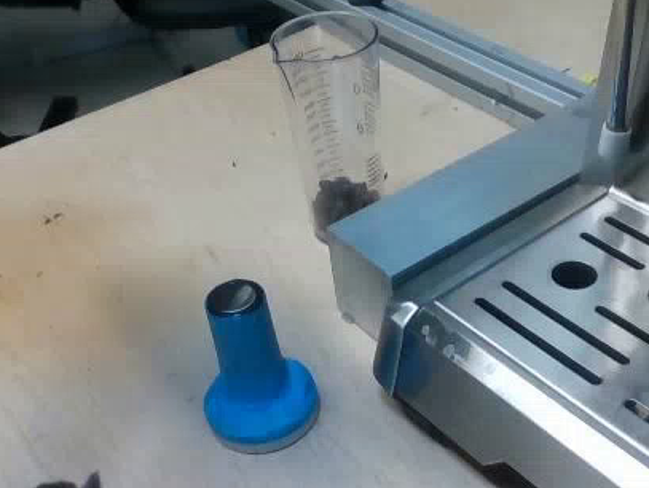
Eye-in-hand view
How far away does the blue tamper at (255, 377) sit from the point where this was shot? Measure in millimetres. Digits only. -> 410
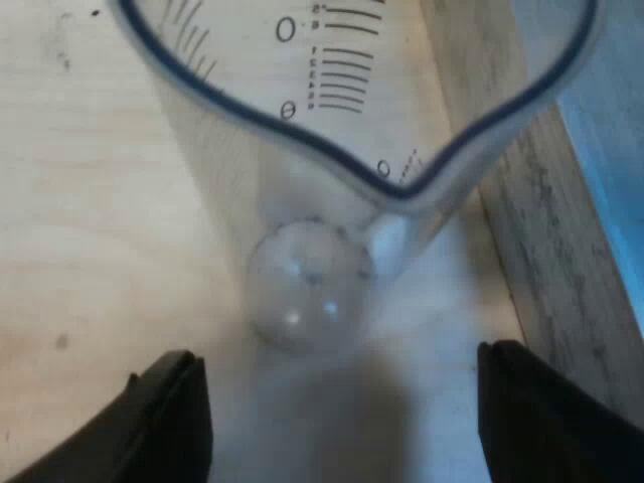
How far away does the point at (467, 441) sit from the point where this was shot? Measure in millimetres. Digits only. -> 157
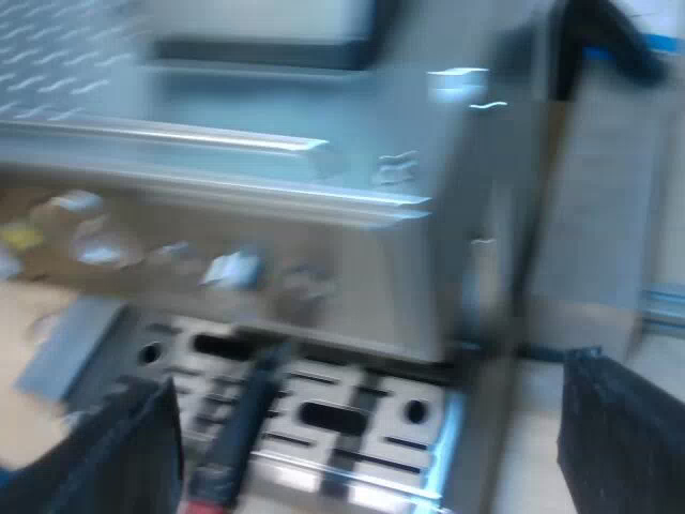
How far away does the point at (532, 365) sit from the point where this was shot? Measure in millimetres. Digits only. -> 518
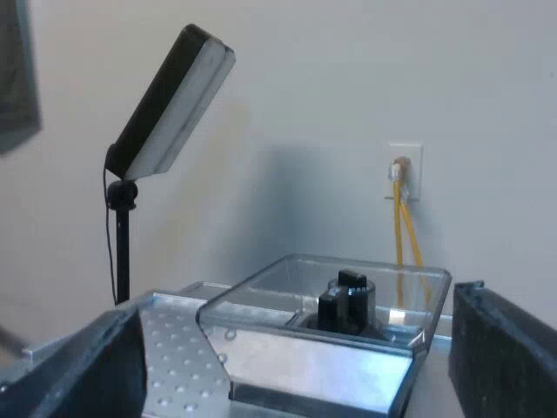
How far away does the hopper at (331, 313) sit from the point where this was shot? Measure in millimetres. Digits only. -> 330
